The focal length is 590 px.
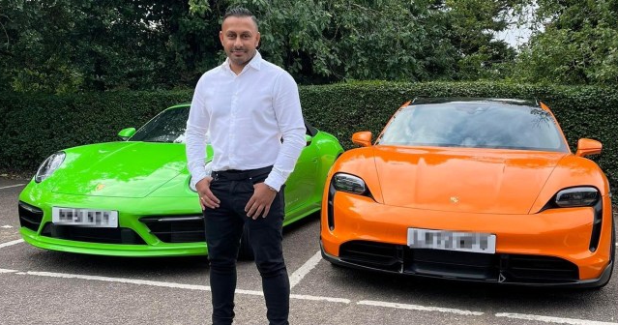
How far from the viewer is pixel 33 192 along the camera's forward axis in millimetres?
4401

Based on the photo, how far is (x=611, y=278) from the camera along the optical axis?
4201 millimetres

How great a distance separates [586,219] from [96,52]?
8.53 metres

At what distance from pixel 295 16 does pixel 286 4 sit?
26 cm

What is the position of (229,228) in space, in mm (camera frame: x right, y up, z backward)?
(-363, -303, -2687)

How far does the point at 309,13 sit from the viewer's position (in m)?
8.68

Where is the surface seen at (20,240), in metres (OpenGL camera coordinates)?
(-2.55, -0.69, -5.20)

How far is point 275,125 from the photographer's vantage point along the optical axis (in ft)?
8.68

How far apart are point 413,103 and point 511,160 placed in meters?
1.39

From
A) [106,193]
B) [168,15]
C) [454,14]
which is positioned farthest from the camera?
[454,14]

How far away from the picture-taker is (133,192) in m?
4.15

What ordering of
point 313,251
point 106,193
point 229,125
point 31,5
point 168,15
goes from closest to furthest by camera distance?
point 229,125
point 106,193
point 313,251
point 31,5
point 168,15

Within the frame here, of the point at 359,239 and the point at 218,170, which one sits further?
the point at 359,239

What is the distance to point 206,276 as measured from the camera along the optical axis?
4.14m

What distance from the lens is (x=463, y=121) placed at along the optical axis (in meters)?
4.68

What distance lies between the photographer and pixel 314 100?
8.45m

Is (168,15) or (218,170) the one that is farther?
(168,15)

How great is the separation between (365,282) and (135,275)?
1.62 meters

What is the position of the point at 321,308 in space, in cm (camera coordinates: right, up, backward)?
(8, -88, -355)

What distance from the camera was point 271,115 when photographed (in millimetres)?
2617

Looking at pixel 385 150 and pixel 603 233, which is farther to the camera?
pixel 385 150

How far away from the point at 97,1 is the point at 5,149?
297cm

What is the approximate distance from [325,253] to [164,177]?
134cm
